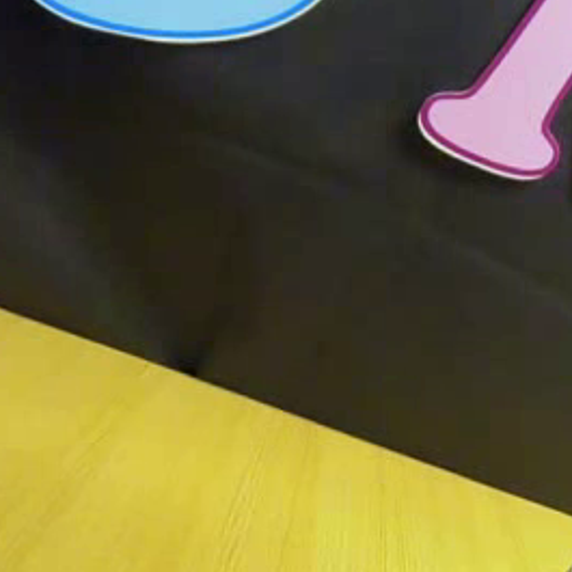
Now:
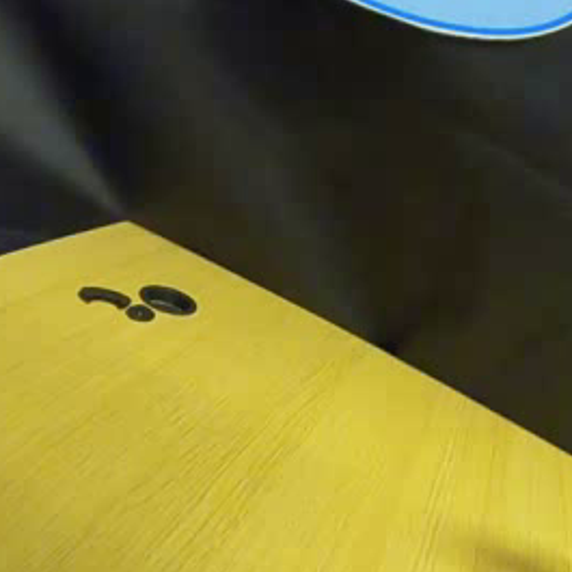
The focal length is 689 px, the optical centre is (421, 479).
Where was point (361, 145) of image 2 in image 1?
[118, 170]
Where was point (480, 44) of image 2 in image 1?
[215, 47]
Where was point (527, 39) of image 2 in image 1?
[263, 34]
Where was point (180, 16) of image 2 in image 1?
out of view
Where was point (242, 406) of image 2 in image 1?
[25, 457]
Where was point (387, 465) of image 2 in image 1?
[177, 494]
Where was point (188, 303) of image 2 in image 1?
out of view
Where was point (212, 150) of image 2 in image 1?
out of view
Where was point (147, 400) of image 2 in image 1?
out of view
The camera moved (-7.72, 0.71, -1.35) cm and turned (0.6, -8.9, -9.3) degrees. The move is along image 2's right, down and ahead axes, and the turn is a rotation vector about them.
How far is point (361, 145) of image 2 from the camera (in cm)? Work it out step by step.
Same point in image 1: (118, 170)
Lens distortion: too large to triangulate
Estimated depth ~ 56.2 cm
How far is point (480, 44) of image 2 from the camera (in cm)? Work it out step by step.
Same point in image 1: (215, 47)
Lens distortion: too large to triangulate
Estimated depth ~ 47.1 cm
